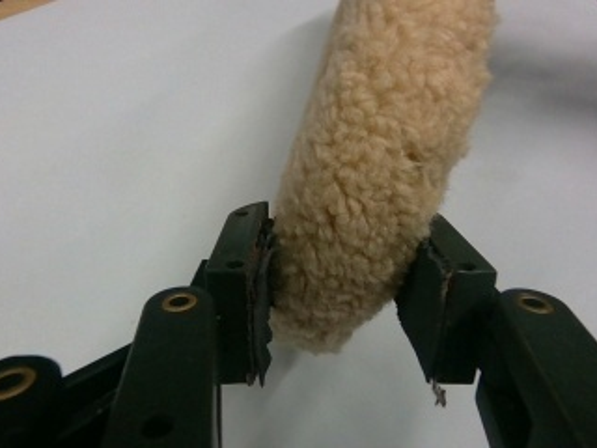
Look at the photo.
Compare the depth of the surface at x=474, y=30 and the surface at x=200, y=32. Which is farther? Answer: surface at x=200, y=32
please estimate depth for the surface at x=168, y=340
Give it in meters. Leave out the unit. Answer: 0.063
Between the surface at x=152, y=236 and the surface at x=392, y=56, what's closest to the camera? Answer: surface at x=392, y=56
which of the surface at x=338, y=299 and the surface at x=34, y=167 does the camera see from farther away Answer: surface at x=34, y=167
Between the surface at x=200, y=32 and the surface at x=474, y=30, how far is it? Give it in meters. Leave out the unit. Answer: 0.277
